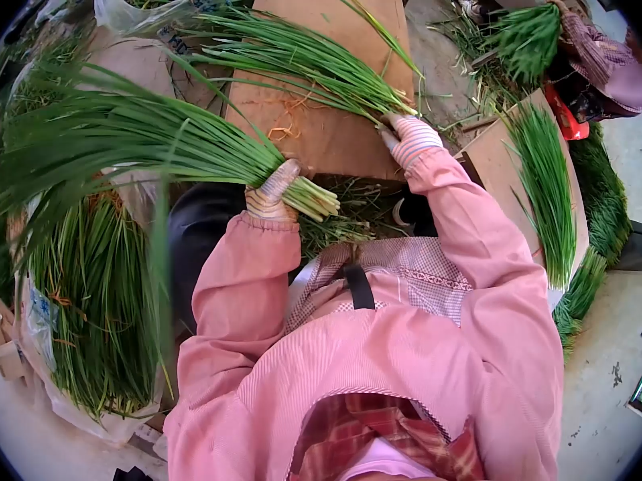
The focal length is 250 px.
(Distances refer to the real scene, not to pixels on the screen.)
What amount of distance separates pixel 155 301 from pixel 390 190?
735mm

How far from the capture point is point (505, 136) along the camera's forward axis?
0.39 m

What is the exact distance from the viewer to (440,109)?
78.2 cm

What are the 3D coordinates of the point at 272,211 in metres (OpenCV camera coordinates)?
(-0.058, -0.035, 0.285)

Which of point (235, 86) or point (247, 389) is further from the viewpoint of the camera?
point (235, 86)

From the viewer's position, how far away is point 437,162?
0.30m

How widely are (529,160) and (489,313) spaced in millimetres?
428

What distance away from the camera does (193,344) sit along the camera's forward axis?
26.5 centimetres

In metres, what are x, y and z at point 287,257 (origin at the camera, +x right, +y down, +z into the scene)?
(-0.041, 0.022, 0.303)

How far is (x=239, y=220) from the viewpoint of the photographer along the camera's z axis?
0.30m

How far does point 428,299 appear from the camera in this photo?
1.278 feet

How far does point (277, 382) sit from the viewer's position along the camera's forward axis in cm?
19.8

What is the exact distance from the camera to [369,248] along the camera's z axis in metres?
0.58

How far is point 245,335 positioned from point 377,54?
1.807 feet

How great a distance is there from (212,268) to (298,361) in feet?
0.53

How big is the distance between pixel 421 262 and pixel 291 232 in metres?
0.25

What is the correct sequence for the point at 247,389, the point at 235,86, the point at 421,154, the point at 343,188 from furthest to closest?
the point at 343,188 → the point at 235,86 → the point at 421,154 → the point at 247,389

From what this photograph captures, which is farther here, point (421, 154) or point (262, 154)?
point (421, 154)

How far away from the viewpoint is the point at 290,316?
0.38 meters

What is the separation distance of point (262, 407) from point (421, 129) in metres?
0.39

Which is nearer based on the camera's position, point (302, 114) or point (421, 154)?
point (421, 154)

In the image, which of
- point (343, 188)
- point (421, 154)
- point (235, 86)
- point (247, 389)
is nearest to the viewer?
point (247, 389)

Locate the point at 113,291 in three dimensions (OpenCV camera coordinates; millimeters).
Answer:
(-353, 86, 302)
